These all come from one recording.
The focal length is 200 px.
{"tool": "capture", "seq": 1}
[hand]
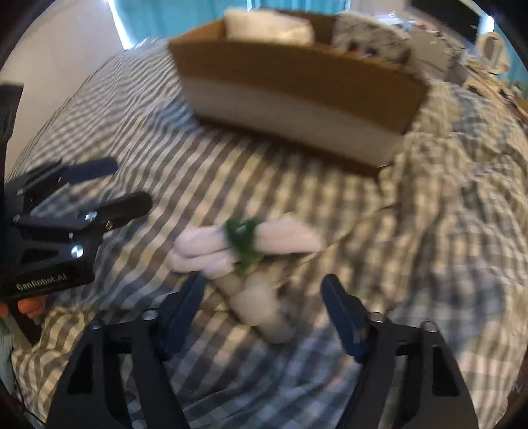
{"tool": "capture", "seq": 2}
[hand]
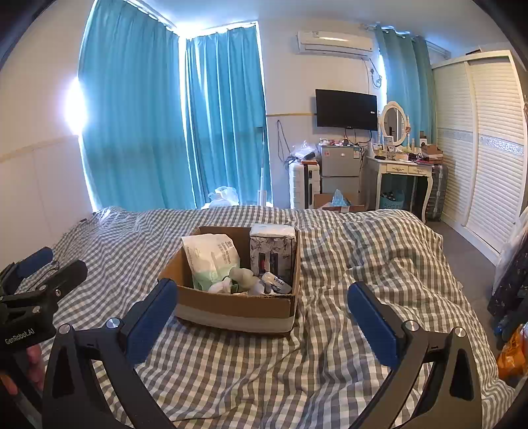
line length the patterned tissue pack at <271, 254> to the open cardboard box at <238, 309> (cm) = 14
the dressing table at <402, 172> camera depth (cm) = 170
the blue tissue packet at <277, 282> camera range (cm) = 33
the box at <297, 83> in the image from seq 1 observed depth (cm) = 12
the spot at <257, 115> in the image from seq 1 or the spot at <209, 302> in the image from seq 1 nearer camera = spot at <209, 302> in the image from seq 1
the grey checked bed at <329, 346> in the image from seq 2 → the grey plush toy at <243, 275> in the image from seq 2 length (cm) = 19
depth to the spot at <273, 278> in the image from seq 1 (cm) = 14
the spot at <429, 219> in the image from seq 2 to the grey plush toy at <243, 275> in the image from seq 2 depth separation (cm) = 150
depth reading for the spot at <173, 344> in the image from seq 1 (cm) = 6
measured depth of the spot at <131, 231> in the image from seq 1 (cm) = 15
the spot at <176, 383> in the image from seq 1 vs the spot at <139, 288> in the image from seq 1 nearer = spot at <176, 383> in the image from seq 1
